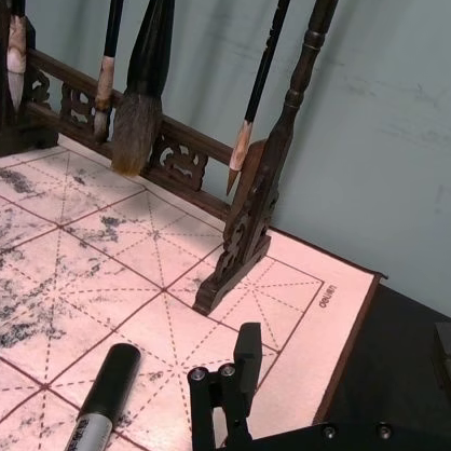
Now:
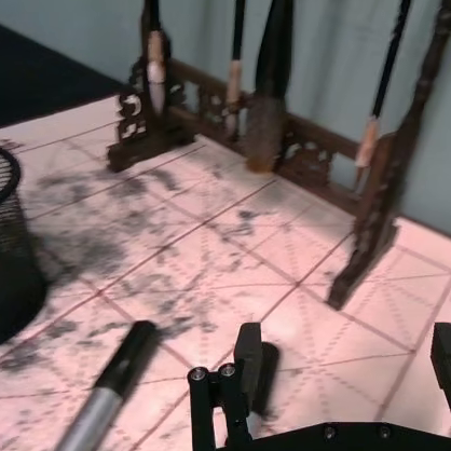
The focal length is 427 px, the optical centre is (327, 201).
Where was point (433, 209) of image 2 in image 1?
[304, 224]
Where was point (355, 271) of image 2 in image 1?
[224, 275]
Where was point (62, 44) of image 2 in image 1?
out of view
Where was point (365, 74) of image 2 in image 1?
[243, 91]
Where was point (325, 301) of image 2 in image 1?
[191, 306]
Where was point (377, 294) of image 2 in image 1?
[246, 299]
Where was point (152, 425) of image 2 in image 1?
out of view
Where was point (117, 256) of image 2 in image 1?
out of view
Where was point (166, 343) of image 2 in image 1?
out of view
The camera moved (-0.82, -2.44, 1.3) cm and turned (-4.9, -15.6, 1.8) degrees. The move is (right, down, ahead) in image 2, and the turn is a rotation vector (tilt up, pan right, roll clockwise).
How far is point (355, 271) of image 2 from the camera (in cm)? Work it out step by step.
Same point in image 1: (224, 275)
Lens distortion: small
Without the rotation = (224, 275) rotated by (4.9, 15.6, -1.8) degrees = (344, 237)
Disparity in y = 237 − 271 = -34 px
Pixels from centre = 237 − 201 = 36 px
Depth = (focal length × move down − pixels from centre × move ahead) ÷ disparity = (427 × (-2.44) − 36 × 1.3) ÷ (-34) = (-1041.88 − 46.8) ÷ (-34) = -1088.68 ÷ (-34) = 32.0 cm
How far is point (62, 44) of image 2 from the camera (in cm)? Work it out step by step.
Same point in image 1: out of view, so can't triangulate
Depth by eye ≈ 60.6 cm
